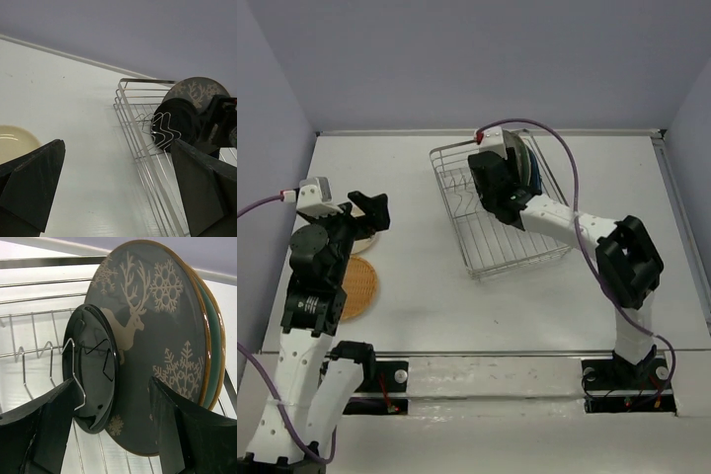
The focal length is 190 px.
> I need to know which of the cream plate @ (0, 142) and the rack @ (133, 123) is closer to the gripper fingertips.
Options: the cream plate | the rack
the rack
